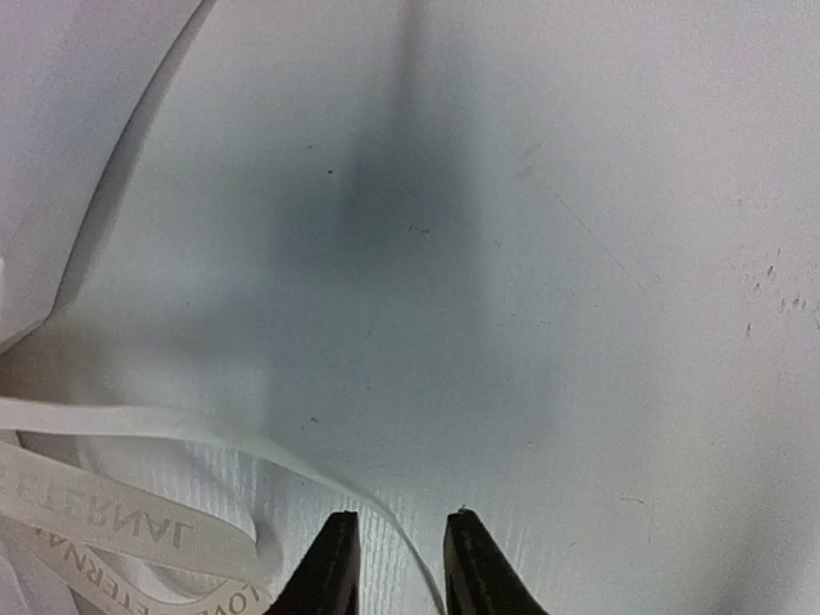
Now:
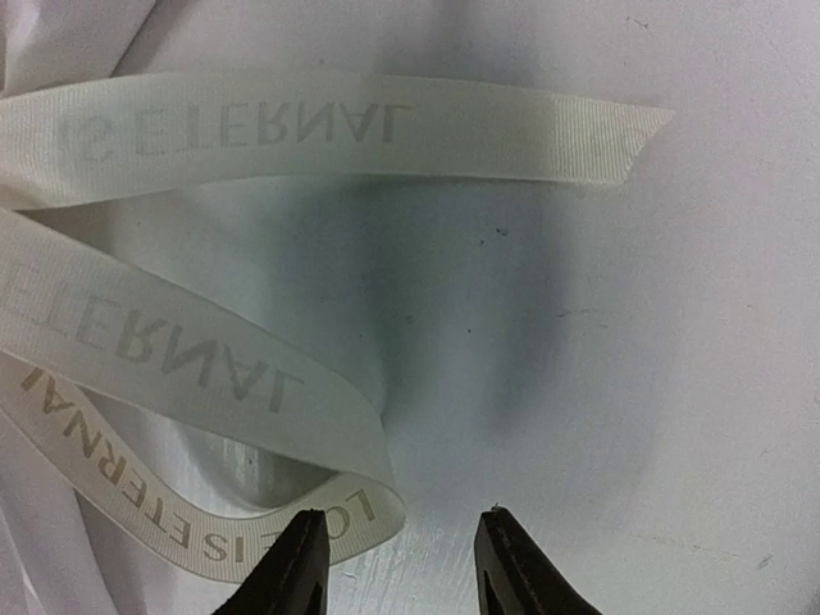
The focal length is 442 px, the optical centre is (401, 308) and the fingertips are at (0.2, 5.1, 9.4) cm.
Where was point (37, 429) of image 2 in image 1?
[47, 556]
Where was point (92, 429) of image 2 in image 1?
[80, 553]
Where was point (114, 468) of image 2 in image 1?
[96, 575]
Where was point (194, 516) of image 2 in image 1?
[151, 604]
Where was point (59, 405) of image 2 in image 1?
[59, 541]
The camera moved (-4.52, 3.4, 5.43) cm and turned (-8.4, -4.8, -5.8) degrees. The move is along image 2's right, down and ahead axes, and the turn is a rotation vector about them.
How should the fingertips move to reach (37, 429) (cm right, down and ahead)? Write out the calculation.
Same point in image 1: (47, 556)
Lens distortion: too large to triangulate
Depth by eye ≈ 7.5 cm
Right of the camera ≈ -8.4 cm
Down from the camera ≈ 2.8 cm
Offset = (right, down, depth) − fingertips = (-8.4, 2.8, 7.5) − (0.2, 5.1, 9.4) = (-8.6, -2.3, -1.9) cm
Between the fingers? no
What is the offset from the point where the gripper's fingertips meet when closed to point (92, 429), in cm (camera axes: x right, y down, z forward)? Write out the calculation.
Same point in image 1: (80, 553)
Lens distortion: too large to triangulate
Depth by eye ≈ 8.8 cm
Right of the camera ≈ -7.6 cm
Down from the camera ≈ 3.0 cm
Offset = (right, down, depth) − fingertips = (-7.6, 3.0, 8.8) − (0.2, 5.1, 9.4) = (-7.8, -2.1, -0.6) cm
Between the fingers? no
